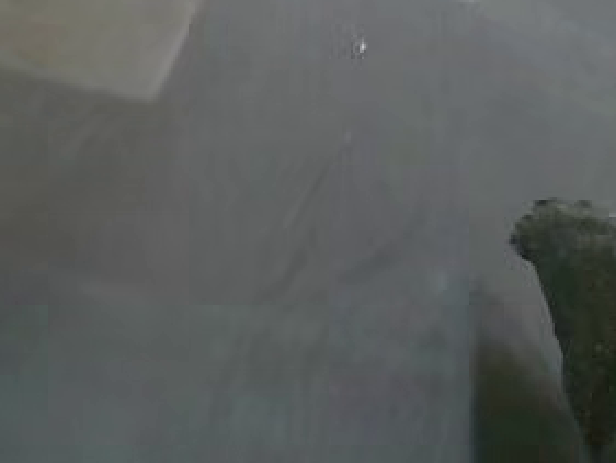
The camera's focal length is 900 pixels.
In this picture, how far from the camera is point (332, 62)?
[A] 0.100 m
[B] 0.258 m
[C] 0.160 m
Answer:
C
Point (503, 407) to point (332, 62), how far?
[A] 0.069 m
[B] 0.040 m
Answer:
A
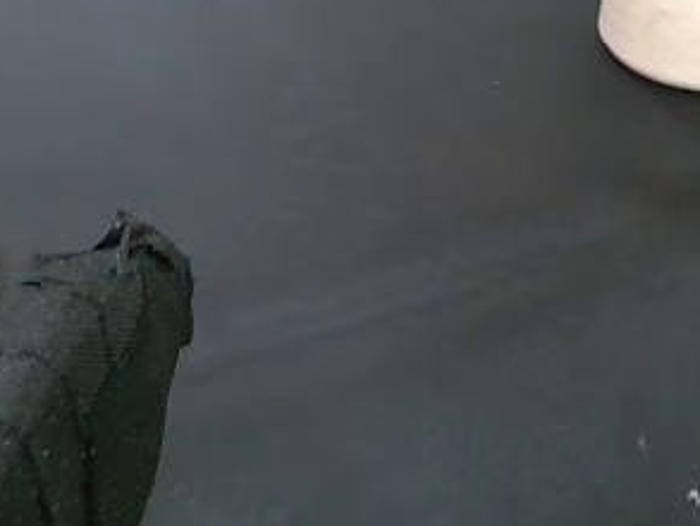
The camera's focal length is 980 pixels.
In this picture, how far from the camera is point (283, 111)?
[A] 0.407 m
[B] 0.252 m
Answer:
B
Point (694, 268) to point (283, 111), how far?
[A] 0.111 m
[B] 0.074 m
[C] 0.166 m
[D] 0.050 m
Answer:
A
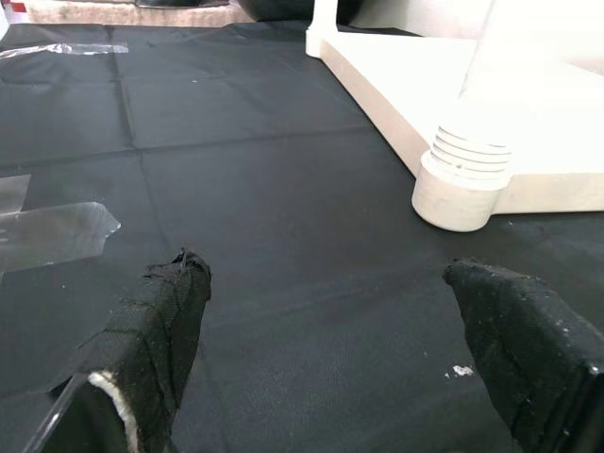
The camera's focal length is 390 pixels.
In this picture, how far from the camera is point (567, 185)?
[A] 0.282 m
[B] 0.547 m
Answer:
A
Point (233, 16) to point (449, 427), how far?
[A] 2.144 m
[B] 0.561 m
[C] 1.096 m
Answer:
C
